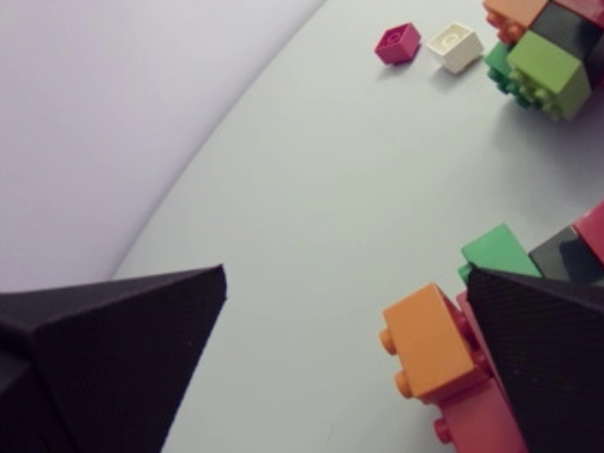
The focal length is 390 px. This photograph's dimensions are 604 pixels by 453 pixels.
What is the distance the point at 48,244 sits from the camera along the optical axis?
1.876ft

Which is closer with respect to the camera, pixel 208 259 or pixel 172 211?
pixel 208 259

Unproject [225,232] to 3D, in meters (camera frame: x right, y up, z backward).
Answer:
(-0.077, -0.007, -0.387)

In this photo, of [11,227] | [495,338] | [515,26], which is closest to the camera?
[495,338]

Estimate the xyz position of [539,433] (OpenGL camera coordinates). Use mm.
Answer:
(48, -46, -63)

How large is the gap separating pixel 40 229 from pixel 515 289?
689 mm

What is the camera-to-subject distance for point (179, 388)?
0.087 meters

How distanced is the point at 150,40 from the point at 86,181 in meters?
0.250

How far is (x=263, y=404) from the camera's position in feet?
0.745

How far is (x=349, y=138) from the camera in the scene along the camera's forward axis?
315 mm

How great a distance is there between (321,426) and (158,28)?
0.596 meters

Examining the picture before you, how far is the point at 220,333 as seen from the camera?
30.0 centimetres

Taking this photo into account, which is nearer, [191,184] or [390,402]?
[390,402]

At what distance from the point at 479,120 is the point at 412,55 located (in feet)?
0.411

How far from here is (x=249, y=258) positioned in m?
0.326

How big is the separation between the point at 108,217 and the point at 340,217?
0.494m

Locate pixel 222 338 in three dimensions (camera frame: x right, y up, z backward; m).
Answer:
(-0.064, -0.089, -0.295)

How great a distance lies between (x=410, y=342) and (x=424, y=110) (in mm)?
202

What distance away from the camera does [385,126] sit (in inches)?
11.30

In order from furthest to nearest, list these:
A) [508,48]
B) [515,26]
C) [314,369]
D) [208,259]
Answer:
[208,259]
[314,369]
[508,48]
[515,26]

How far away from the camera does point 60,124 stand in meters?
0.521

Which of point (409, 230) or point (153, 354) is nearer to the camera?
point (153, 354)

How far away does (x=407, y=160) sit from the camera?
0.817 ft
